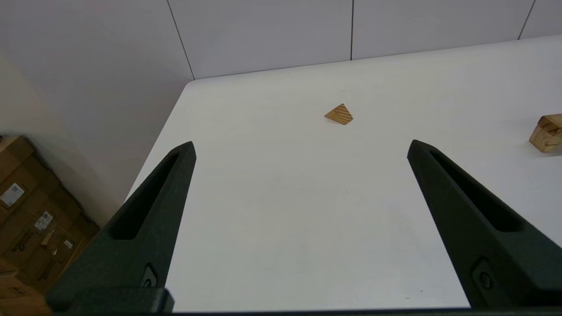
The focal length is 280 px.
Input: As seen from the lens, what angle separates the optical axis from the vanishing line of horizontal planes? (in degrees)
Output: 39 deg
